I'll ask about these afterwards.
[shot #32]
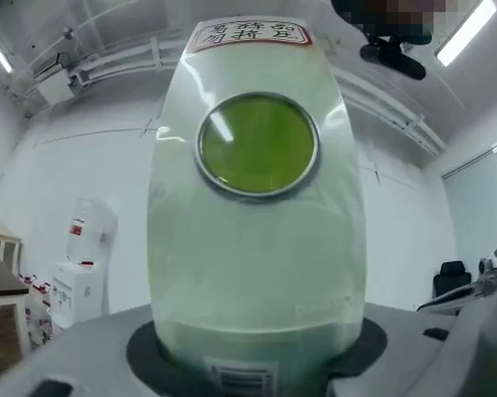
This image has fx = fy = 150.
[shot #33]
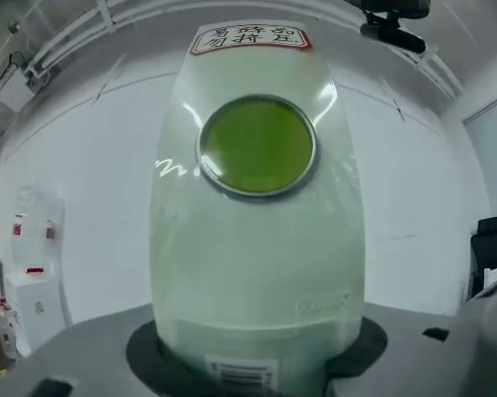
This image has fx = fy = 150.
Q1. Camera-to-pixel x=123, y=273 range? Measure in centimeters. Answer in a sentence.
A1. That's 50.0 centimeters.

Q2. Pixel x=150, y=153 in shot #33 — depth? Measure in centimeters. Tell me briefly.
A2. About 66.1 centimeters.

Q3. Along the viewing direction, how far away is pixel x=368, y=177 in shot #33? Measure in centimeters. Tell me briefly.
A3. 67.5 centimeters, roughly.

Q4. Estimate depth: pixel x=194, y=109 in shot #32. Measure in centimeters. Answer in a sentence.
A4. That's 7.4 centimeters.

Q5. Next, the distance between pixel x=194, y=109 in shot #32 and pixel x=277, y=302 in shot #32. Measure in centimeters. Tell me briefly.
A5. Straight line: 10.4 centimeters.

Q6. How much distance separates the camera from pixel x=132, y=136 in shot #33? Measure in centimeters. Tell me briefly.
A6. 69.0 centimeters, roughly.

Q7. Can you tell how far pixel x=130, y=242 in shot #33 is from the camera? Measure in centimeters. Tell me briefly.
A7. Somewhere near 54.1 centimeters.

